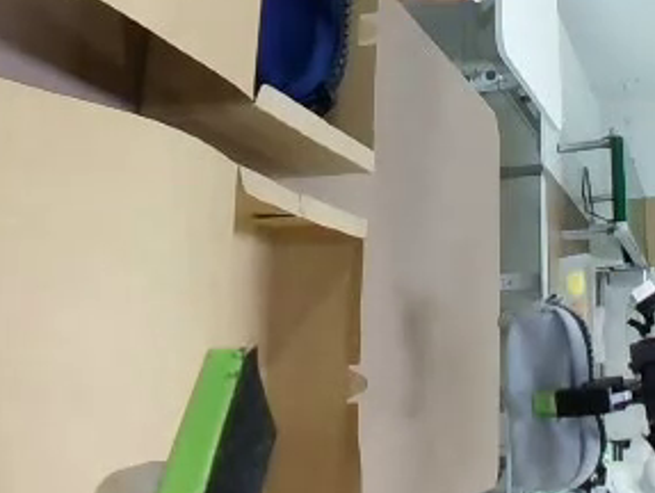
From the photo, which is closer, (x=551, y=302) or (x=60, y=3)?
(x=60, y=3)

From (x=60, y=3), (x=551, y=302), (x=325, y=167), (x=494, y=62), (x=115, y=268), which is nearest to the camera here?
(x=115, y=268)

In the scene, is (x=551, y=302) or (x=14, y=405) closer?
(x=14, y=405)

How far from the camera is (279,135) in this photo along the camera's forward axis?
530 millimetres

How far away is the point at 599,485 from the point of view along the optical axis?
200.9 centimetres

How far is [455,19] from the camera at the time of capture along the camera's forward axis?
5.276ft

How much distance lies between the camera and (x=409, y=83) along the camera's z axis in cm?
95.2

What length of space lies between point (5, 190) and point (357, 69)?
1.299ft

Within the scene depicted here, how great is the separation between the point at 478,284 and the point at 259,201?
2.357ft

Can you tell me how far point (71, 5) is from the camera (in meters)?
0.455

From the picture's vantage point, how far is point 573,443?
2.705 ft

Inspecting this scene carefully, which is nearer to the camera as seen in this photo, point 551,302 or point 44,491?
point 44,491

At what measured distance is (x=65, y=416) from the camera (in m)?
0.330

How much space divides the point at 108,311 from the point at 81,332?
0.78 inches

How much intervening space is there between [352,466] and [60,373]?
309 millimetres

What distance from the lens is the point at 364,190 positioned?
0.828 meters

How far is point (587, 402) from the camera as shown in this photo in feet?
2.586

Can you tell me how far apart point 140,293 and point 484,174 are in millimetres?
904

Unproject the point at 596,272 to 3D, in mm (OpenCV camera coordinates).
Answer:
(820, 91, 2449)

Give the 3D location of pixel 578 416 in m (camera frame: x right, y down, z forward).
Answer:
(0.244, 0.174, 0.788)

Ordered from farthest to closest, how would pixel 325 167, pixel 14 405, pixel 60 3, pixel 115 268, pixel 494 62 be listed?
pixel 494 62 > pixel 325 167 > pixel 60 3 > pixel 115 268 > pixel 14 405

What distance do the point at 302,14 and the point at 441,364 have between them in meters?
0.549

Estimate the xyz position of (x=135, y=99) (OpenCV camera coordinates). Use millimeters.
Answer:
(-123, -90, 510)
